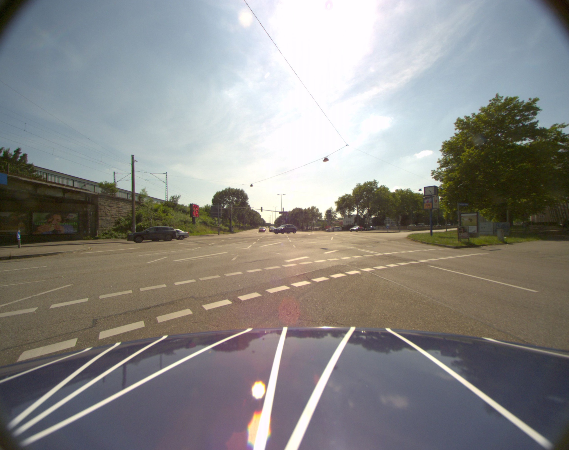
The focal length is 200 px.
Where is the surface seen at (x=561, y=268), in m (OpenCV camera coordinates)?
(10.35, 1.54, 7.49)

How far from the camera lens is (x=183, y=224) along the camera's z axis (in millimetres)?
37704

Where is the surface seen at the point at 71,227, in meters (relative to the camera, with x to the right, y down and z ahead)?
(-26.61, 0.06, 24.85)

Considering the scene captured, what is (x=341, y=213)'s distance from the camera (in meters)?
71.1

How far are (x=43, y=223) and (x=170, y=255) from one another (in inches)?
986

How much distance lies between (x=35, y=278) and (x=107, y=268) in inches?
70.2

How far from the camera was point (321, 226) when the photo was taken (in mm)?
74915

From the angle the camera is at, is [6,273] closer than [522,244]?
Yes

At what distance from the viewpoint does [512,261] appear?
8646 millimetres

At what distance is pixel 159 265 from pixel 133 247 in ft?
31.8

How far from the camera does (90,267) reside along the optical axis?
8.35m

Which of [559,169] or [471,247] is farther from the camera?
[559,169]

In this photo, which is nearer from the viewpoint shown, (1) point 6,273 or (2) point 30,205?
(1) point 6,273

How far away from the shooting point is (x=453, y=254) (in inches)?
429

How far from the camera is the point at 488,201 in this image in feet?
95.6

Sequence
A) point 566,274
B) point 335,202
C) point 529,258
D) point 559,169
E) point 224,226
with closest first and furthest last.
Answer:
1. point 566,274
2. point 529,258
3. point 559,169
4. point 224,226
5. point 335,202

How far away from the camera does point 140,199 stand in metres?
37.7

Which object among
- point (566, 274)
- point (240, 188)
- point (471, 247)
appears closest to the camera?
point (566, 274)

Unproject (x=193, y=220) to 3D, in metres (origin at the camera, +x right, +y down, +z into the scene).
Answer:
(-19.58, -1.41, 42.66)

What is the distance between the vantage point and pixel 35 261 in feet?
32.5

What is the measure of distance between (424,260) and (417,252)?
8.46 ft

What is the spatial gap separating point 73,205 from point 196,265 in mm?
28520

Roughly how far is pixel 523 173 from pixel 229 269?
31.9 meters
